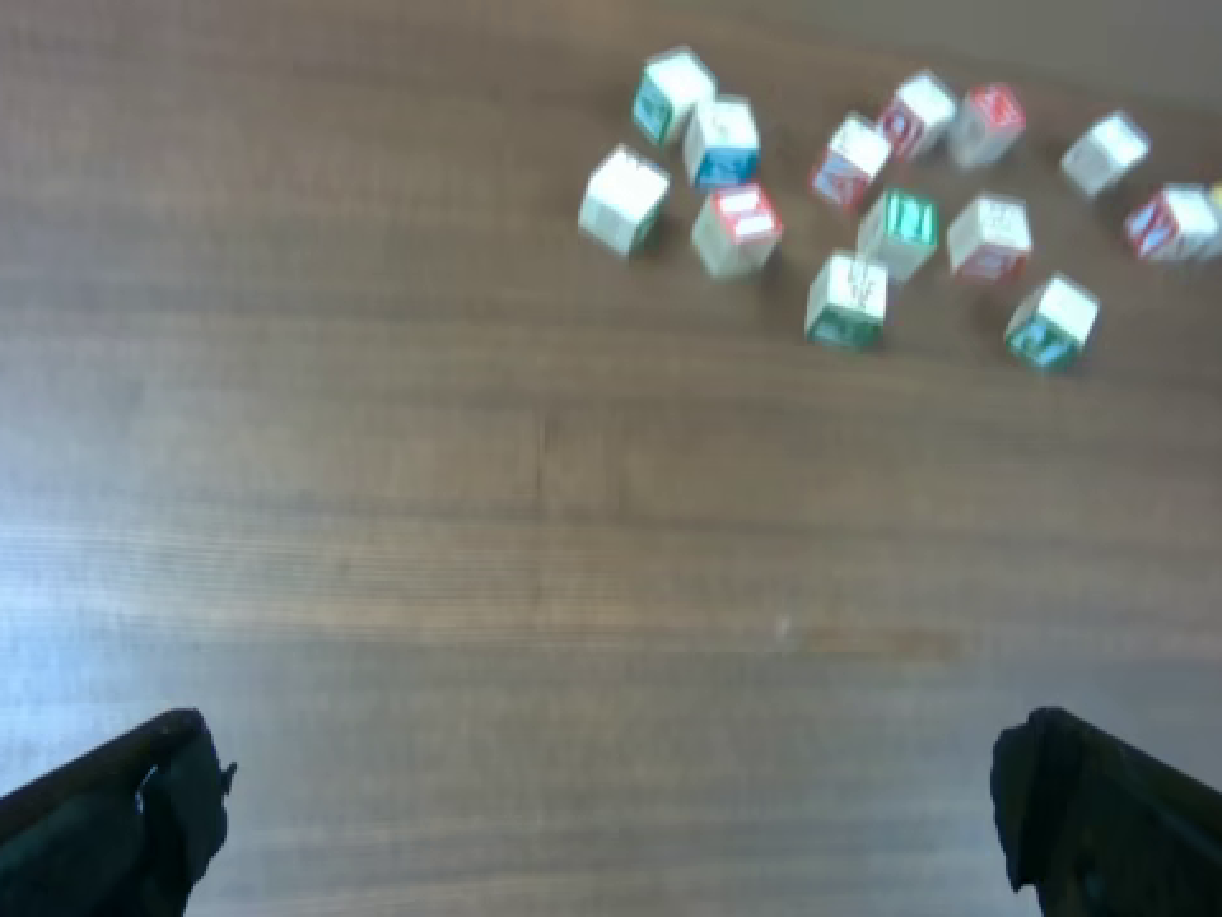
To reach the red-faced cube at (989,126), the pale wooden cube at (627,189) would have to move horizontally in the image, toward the right.
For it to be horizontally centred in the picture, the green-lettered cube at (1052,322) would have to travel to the left.
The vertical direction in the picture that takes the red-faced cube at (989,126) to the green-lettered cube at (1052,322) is down.
